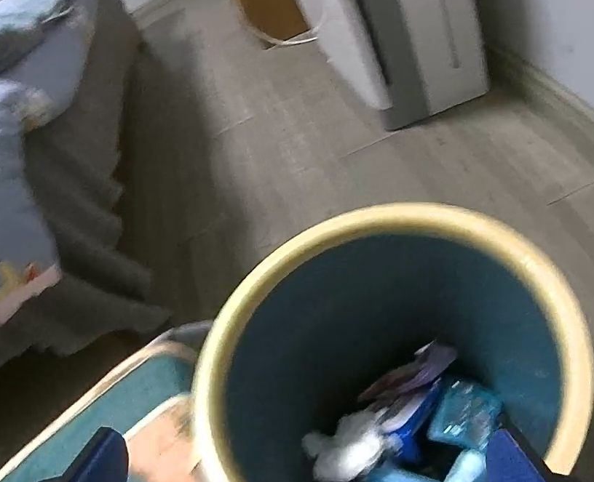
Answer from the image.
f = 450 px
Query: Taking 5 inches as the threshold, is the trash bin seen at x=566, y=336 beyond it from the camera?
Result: Yes.
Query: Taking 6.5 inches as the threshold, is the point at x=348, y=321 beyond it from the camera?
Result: Yes.
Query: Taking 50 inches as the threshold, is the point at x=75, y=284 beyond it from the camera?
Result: No.
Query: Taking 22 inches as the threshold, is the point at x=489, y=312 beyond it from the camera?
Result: No.
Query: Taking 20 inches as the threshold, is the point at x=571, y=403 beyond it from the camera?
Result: No.
